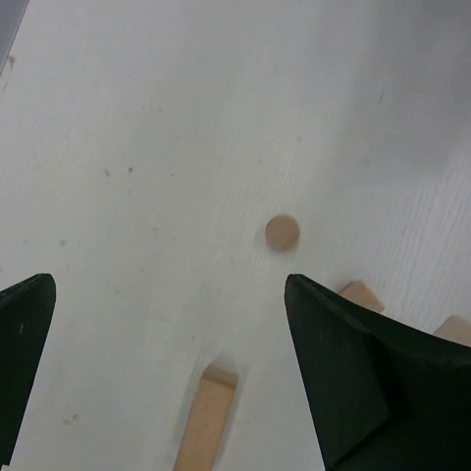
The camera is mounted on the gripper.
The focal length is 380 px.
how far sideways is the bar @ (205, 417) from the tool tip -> Right by 24 millimetres.
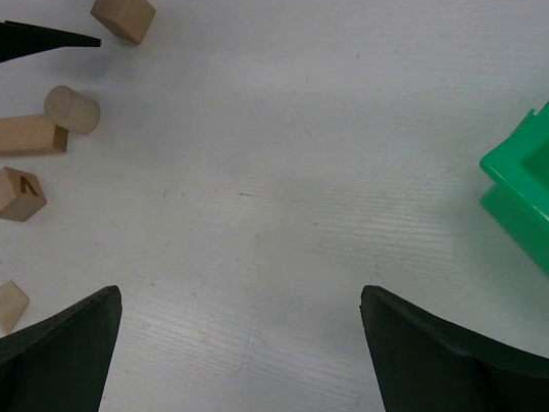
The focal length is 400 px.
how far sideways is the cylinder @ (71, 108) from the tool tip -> Left by 133 millimetres.
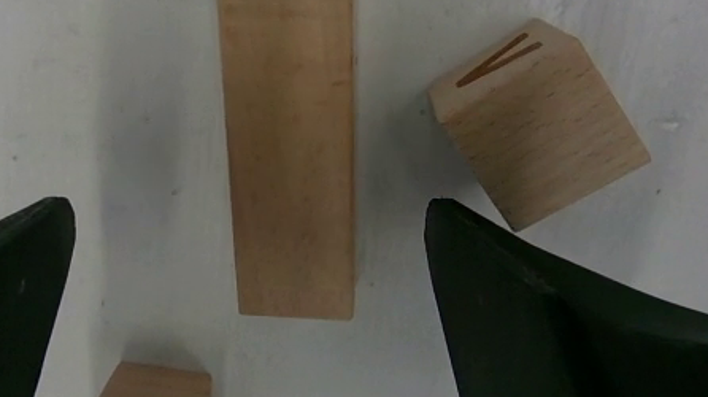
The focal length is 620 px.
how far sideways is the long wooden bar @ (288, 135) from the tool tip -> Right by 11 millimetres.
